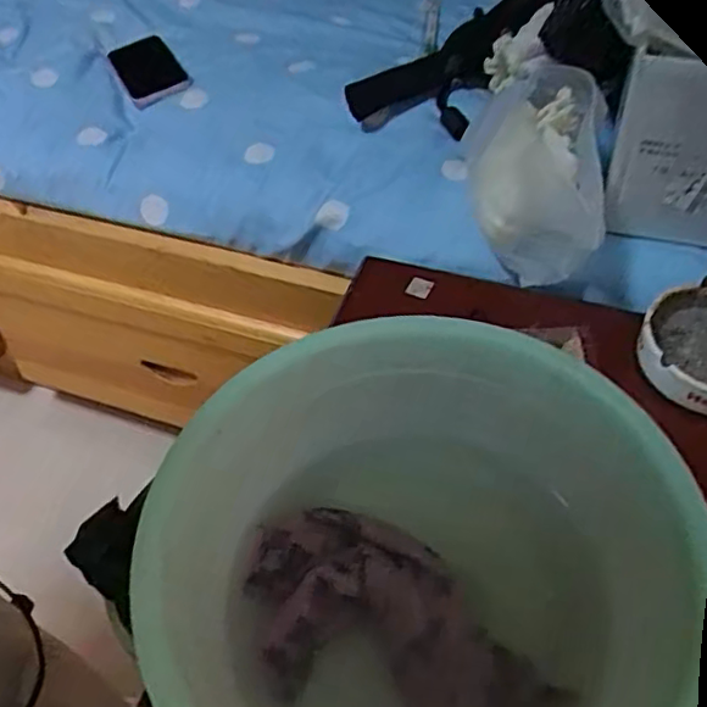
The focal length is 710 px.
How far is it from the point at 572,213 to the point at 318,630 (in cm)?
34.8

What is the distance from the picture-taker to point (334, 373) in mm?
405

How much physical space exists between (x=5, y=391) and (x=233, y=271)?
0.537 m

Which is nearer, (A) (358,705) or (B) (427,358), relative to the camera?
(A) (358,705)

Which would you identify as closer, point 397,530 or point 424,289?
point 397,530

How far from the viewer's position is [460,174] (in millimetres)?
654

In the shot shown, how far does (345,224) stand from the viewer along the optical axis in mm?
664

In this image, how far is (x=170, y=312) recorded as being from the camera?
2.645ft

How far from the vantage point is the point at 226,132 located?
2.478 feet

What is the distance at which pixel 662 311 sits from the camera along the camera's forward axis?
1.664 feet

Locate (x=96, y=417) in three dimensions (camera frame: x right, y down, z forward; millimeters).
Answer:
(-378, 94, 1053)

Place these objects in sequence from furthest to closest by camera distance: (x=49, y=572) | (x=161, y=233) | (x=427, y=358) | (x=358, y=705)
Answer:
(x=49, y=572), (x=161, y=233), (x=427, y=358), (x=358, y=705)

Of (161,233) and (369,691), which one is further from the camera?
(161,233)

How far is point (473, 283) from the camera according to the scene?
56.7 centimetres

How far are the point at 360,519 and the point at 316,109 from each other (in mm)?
480

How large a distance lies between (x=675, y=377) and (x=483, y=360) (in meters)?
0.153

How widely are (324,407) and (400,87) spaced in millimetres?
432

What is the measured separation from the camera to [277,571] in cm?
39.5

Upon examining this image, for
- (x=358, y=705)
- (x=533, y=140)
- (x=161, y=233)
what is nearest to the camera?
(x=358, y=705)

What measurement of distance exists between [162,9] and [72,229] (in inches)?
13.27

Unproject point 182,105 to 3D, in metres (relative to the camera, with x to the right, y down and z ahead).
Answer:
(-0.190, -0.276, 0.793)

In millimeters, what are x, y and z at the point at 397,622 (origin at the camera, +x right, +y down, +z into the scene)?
(24, 143, 379)

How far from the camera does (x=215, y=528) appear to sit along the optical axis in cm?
38.4
